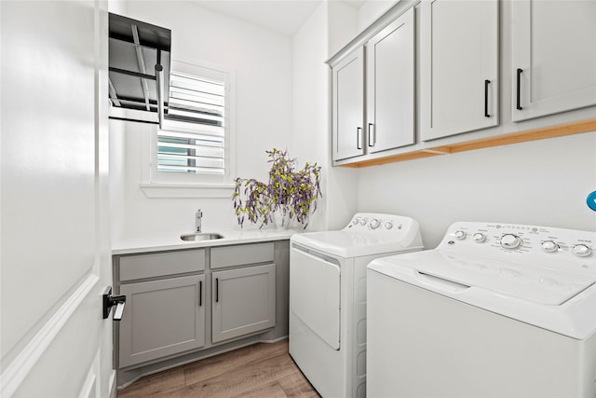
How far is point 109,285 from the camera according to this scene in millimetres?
880

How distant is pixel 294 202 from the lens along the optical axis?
2.46 meters

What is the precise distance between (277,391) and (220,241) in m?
1.06

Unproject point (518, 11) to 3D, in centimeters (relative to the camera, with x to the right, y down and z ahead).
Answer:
(91, -77, 114)

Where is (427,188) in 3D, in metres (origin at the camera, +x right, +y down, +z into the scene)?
(0.90, -0.07, 1.91)

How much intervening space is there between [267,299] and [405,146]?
156 cm

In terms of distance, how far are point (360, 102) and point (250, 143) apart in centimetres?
123

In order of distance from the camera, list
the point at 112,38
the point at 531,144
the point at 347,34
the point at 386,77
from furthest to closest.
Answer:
the point at 347,34 > the point at 386,77 > the point at 531,144 > the point at 112,38

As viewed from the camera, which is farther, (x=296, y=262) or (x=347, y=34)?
(x=347, y=34)

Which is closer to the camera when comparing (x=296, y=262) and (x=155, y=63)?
(x=155, y=63)

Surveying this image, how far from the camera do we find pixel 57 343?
0.44m

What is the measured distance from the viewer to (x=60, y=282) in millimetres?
467

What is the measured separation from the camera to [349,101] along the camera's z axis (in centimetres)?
216

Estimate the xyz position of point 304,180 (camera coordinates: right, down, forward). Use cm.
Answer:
(6, -16, 244)

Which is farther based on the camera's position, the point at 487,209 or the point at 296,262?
the point at 296,262

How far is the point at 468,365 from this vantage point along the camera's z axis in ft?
2.97

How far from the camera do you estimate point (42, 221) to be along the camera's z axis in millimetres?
394

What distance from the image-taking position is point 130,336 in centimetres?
179

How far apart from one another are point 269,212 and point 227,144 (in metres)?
0.80

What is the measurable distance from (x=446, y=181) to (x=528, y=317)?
1.15 m

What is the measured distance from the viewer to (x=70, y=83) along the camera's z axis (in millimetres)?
502

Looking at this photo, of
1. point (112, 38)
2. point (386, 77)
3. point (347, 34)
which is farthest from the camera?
point (347, 34)

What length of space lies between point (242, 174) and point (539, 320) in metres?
2.41
